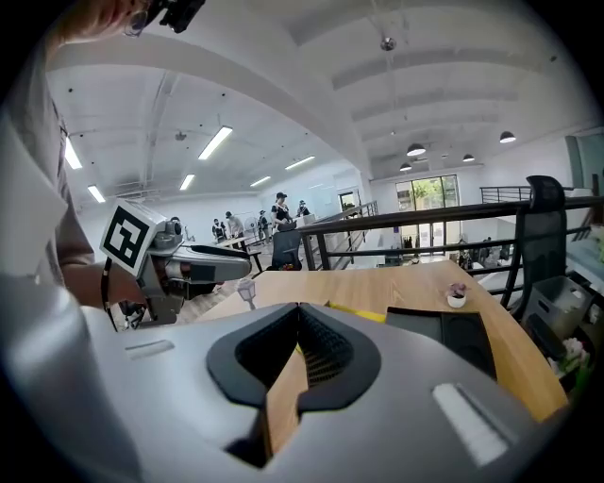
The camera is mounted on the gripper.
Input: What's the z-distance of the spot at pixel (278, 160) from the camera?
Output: 5737 millimetres
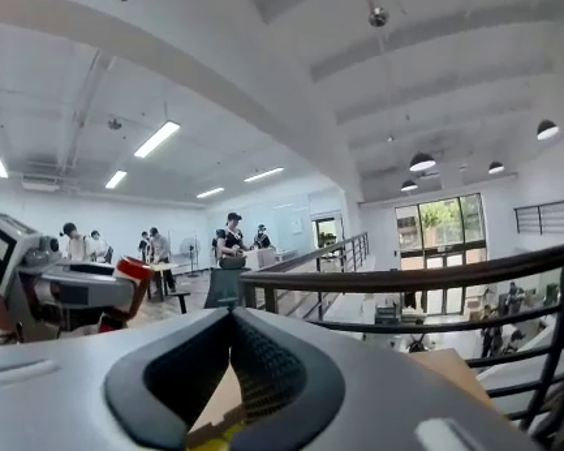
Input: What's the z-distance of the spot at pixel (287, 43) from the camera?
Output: 2178 millimetres
